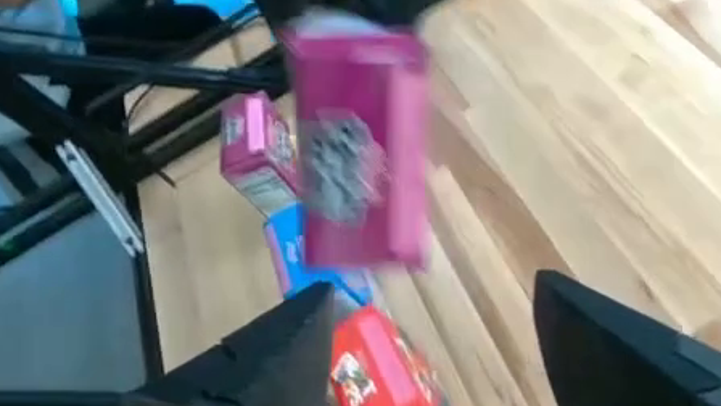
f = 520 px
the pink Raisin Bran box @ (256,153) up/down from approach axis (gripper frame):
50 mm down.
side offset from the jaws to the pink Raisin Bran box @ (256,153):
110 mm to the left.
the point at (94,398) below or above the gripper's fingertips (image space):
Below.
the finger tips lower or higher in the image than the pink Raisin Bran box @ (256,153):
Lower.
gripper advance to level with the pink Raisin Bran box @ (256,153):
296 mm.
